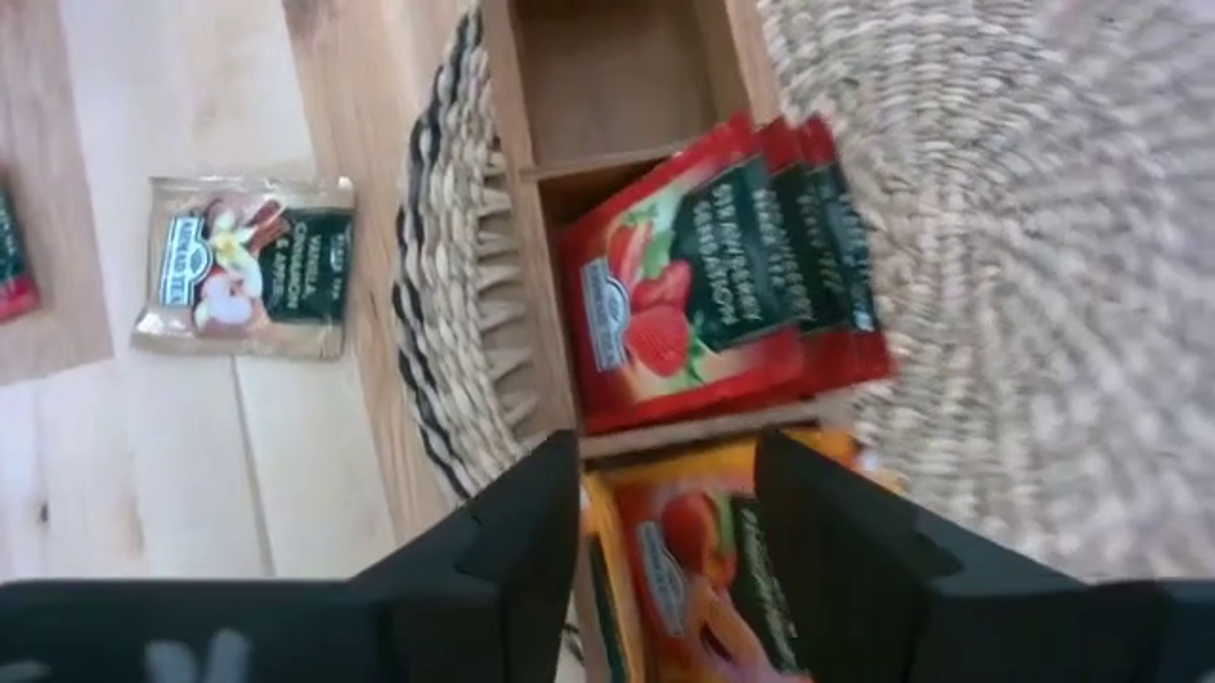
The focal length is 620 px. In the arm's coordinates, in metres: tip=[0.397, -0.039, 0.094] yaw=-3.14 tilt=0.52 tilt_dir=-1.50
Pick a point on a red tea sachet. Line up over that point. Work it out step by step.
Red tea sachet: pixel (686, 334)
Where the gripper would land: (657, 448)
Offset right in the image ≈ 0.007 m
Offset up in the image ≈ 0.028 m
Image right, in the arm's axes = (cos(yaw), sin(yaw)) = (cos(-3.14), sin(-3.14)) = (-1.000, -0.002)
Image up, in the arm's axes = (-sin(yaw), cos(yaw)) = (0.002, -1.000)
Move = offset right × image right + offset up × image up = 0.007 × (-1.000, -0.002) + 0.028 × (0.002, -1.000) = (-0.007, -0.028) m
New position = tip + move = (0.397, -0.039) + (-0.007, -0.028) = (0.390, -0.067) m
Distance to move = √((-0.007)² + (-0.028)²) = 0.029 m
Lined up before the move (within 0.02 m)? 0.029 ≥ 0.02, so no
